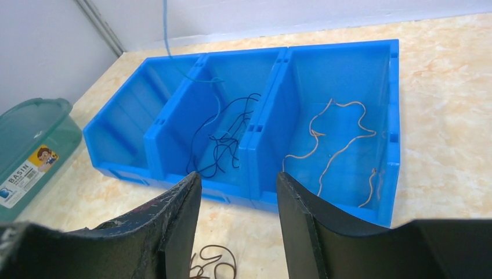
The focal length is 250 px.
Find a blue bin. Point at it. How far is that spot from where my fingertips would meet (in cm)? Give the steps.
Where the fingertips would meet: at (239, 176), depth ≈ 14.9 cm
Blue bin: at (115, 131), depth ≈ 45.7 cm
Ahead = object depth − fingertip depth = 45.7 − 14.9 = 30.8 cm
Right of the fingertips ≈ -23.6 cm
Down from the fingertips ≈ -3.9 cm
Straight-line distance = √(ahead² + right² + down²) = √(30.8² + (-23.6)² + (-3.9)²) = 39.0 cm
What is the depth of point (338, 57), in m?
0.368
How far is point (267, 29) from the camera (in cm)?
68.8
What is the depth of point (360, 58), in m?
0.359
